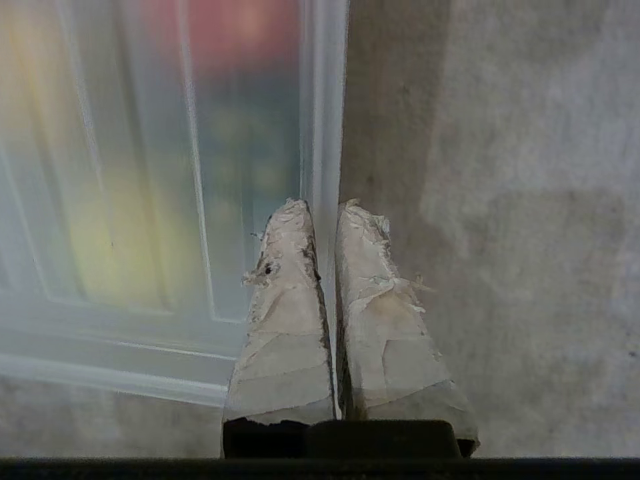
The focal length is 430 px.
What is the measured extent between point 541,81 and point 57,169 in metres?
0.225

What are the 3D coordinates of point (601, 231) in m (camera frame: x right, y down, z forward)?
(0.115, -0.004, 0.186)

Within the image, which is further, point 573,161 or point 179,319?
point 179,319

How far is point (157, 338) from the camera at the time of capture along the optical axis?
25.0 centimetres

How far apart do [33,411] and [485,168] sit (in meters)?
0.338

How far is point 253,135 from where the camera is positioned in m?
0.190

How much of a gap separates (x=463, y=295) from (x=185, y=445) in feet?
0.680

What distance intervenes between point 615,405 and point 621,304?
2.24 inches

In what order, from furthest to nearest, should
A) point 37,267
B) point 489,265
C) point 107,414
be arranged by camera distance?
1. point 107,414
2. point 37,267
3. point 489,265

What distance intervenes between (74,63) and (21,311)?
16.4cm

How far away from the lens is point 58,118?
199mm

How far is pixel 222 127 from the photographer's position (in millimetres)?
191

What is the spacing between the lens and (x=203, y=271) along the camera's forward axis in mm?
225

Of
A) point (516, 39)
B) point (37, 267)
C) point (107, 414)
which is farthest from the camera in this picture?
point (107, 414)

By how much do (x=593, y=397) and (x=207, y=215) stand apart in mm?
208

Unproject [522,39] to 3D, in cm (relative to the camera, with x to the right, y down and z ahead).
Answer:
(7.4, -7.4, 16.4)

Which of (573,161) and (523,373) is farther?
(523,373)

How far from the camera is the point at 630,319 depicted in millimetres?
199

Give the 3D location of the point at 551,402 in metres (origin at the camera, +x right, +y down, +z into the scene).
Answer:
(0.115, 0.081, 0.222)

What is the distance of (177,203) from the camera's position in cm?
21.0

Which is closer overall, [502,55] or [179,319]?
[502,55]

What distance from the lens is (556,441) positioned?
231 millimetres

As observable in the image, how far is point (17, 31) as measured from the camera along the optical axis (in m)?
0.184
